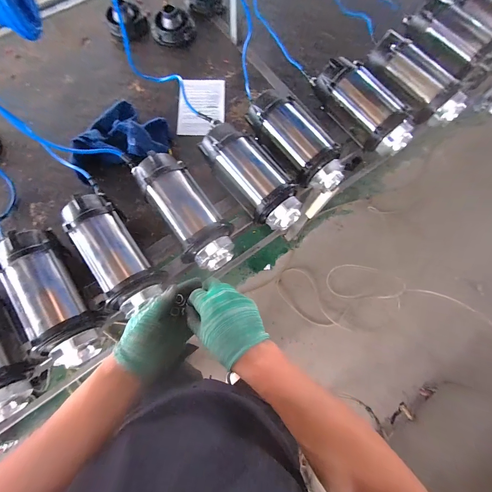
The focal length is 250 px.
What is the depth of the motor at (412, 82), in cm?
72.8
